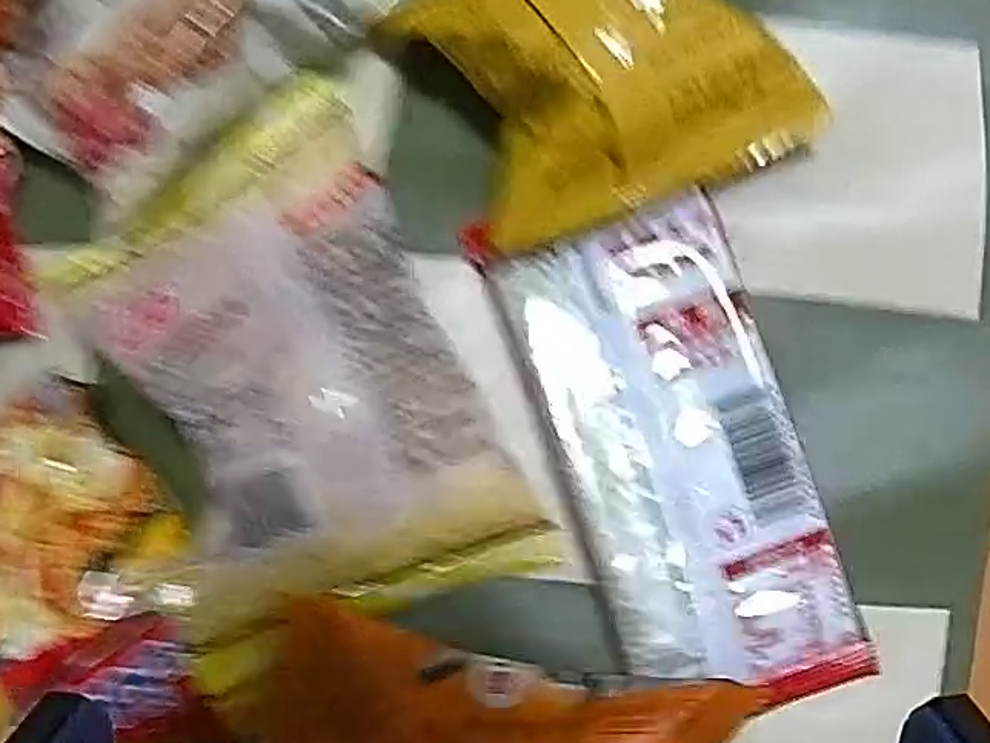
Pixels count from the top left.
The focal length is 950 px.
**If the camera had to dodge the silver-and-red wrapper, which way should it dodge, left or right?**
left

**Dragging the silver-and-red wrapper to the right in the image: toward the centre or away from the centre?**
away from the centre

